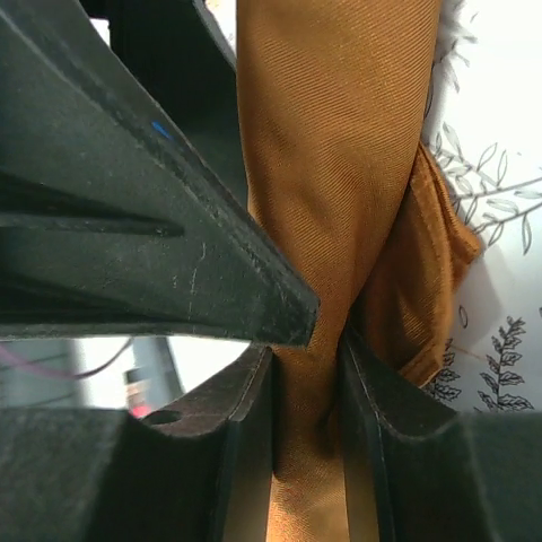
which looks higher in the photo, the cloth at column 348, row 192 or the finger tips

the cloth at column 348, row 192

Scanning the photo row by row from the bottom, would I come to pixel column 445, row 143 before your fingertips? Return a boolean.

false

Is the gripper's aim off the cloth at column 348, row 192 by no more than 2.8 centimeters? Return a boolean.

false

